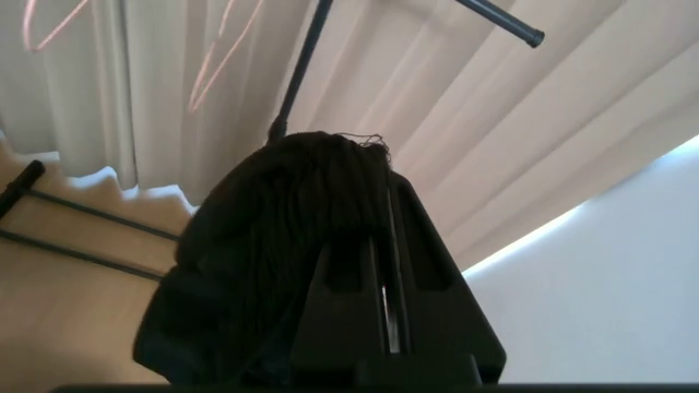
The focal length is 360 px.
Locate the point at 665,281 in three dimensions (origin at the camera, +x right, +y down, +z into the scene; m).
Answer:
(0.780, 0.198, 0.863)

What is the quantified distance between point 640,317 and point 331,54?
3.376 feet

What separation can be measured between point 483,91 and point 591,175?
467mm

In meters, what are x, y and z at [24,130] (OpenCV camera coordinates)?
(-1.137, -0.247, 1.223)

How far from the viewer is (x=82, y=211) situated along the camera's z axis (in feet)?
4.167

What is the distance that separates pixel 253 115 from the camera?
42.84 inches

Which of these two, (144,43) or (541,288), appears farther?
(541,288)

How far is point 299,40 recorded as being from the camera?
0.853 metres

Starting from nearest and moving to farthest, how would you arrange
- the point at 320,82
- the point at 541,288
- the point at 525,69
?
the point at 525,69
the point at 320,82
the point at 541,288

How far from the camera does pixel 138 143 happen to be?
1168 millimetres

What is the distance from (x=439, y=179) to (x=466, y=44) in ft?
1.536

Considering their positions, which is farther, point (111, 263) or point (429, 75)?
point (111, 263)

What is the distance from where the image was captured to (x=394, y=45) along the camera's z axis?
0.832 m

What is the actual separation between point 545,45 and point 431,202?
62.1cm

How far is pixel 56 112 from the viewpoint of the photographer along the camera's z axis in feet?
3.571

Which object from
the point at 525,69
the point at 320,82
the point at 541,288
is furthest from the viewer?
the point at 541,288

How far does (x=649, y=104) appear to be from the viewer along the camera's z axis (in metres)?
0.852

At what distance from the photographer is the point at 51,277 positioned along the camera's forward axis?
1.130 metres

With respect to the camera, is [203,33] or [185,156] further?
[185,156]

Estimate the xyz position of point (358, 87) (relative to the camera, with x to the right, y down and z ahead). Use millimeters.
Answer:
(28, -301, 947)

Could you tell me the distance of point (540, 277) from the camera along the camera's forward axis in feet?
3.961

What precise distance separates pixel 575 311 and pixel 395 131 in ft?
2.483

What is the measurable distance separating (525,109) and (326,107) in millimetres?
547
